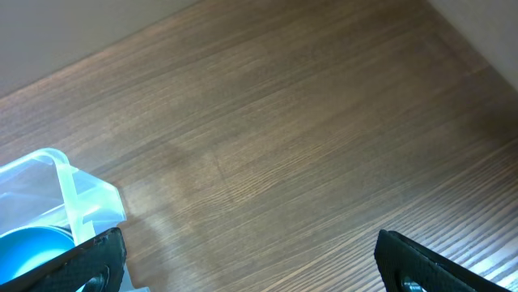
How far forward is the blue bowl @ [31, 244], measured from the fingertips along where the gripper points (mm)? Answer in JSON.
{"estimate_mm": 191}

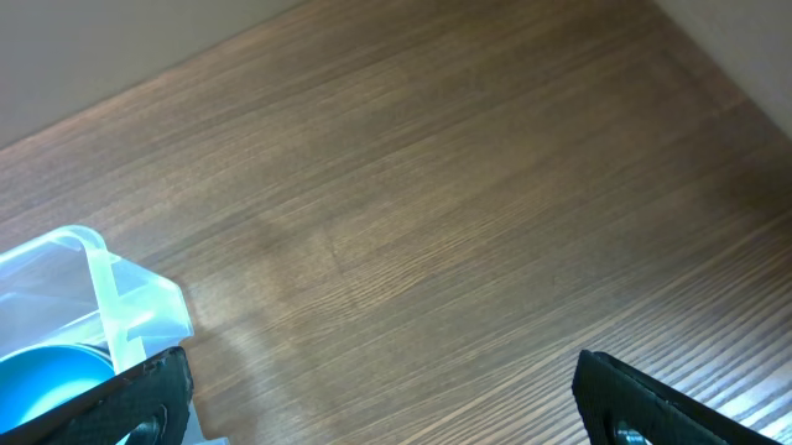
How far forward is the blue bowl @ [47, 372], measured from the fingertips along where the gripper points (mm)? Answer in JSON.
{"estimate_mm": 188}

